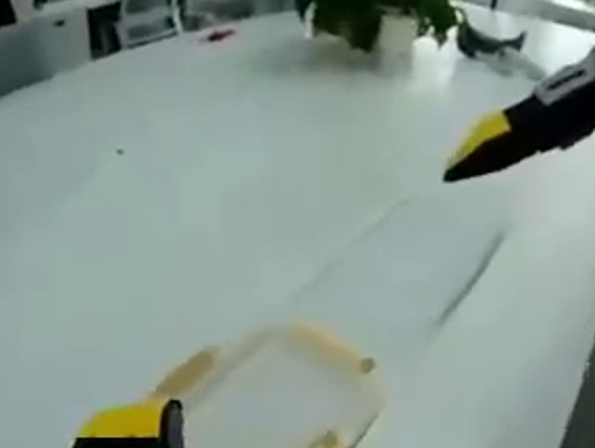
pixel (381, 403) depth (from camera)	27.2 cm
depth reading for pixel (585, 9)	286.6 cm
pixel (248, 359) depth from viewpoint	31.0 cm
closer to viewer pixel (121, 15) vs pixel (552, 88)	Pixel (552, 88)
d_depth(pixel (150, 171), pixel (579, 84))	35.1 cm
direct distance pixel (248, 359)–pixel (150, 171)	31.6 cm
